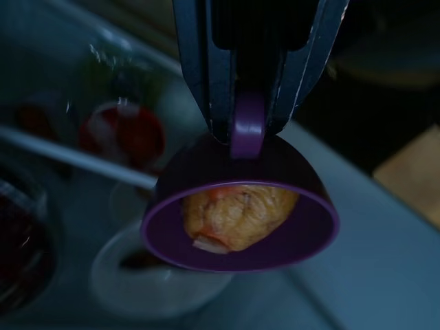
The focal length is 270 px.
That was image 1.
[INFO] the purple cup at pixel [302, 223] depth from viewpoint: 15.5 centimeters
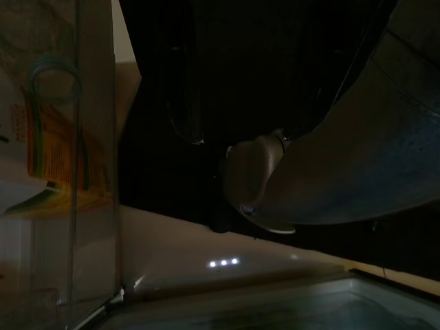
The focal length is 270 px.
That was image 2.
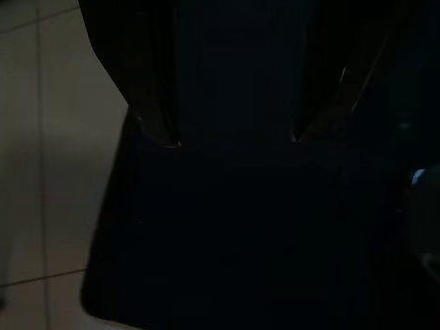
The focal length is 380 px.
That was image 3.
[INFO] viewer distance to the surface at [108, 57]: 7.2 centimeters
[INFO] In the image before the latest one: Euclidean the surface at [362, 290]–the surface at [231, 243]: 28.0 centimeters
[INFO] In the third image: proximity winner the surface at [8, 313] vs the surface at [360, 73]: The surface at [360, 73]
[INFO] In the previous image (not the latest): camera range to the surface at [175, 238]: 62.4 centimeters
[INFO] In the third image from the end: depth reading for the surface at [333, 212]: 11.5 centimeters
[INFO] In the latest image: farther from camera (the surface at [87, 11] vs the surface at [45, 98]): The surface at [45, 98]
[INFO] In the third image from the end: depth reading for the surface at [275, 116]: 8.7 centimeters
